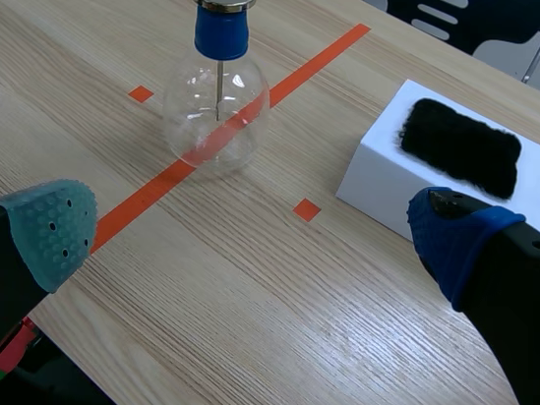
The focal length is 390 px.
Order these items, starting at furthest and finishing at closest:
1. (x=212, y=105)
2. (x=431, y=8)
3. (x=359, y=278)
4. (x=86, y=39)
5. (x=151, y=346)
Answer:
1. (x=431, y=8)
2. (x=86, y=39)
3. (x=359, y=278)
4. (x=212, y=105)
5. (x=151, y=346)

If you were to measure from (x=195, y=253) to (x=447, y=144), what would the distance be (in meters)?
0.22

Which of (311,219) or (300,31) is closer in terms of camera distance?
(311,219)

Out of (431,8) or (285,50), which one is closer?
(285,50)

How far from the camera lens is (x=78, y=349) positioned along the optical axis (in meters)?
0.27

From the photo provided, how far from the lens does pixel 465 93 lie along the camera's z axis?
486 millimetres

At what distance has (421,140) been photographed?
0.997 ft

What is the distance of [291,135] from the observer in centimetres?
40.3

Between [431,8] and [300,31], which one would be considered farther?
[431,8]

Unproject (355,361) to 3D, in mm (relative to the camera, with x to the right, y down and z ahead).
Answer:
(63, 117, 284)

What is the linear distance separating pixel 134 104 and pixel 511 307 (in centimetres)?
39.2

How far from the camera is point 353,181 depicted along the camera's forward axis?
1.097 ft

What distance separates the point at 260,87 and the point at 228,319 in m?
0.19

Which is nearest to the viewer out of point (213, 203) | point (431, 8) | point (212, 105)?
point (212, 105)

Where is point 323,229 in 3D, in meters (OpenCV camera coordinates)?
(0.047, 0.024, 0.343)

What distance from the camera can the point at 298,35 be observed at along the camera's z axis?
50.8 cm

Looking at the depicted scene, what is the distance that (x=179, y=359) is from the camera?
0.889 ft

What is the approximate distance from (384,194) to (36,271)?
27.6cm

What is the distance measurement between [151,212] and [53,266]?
0.776 feet

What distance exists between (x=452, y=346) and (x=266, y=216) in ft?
0.60

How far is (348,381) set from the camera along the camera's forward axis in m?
0.28

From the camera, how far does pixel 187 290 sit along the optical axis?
0.30 metres

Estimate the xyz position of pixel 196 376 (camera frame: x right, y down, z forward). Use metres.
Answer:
(-0.050, 0.118, 0.267)
